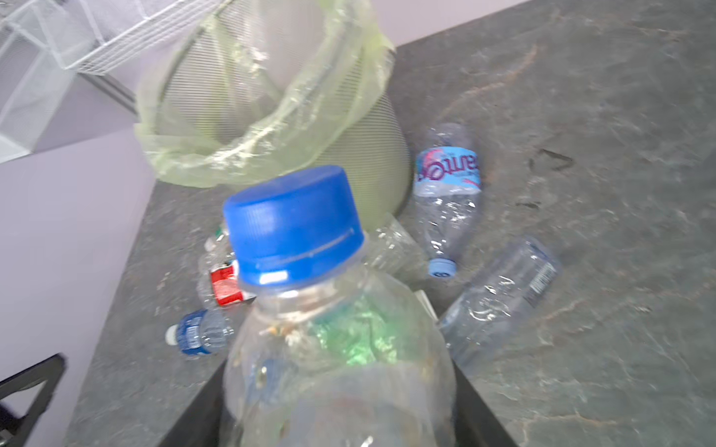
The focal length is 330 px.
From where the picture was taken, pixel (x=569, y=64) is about 0.481 meters away.
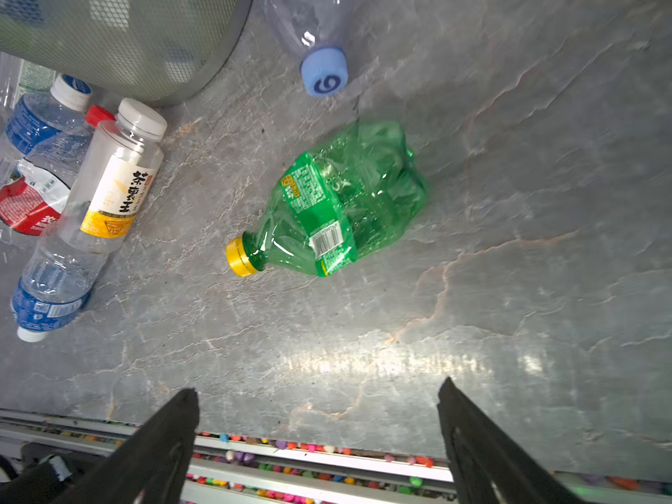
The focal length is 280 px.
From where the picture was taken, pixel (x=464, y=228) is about 0.204 meters away.
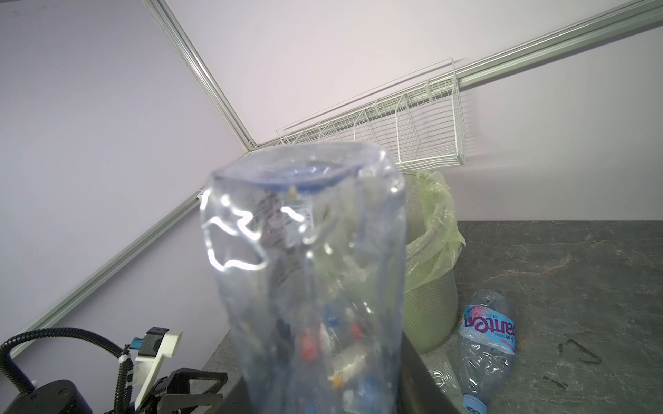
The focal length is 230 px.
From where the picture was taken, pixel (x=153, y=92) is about 0.712 meters away.
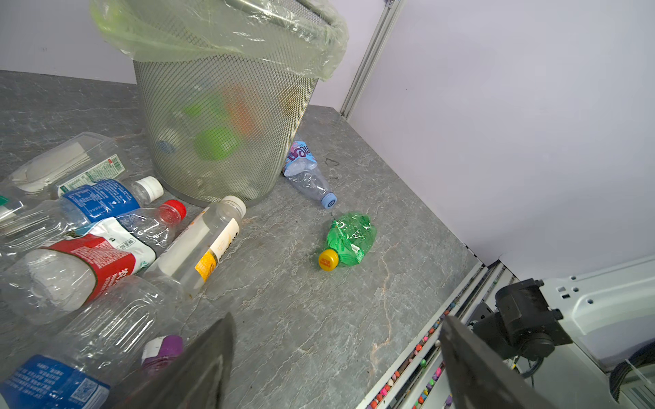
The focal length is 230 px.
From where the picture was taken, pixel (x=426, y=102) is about 0.734 meters away.
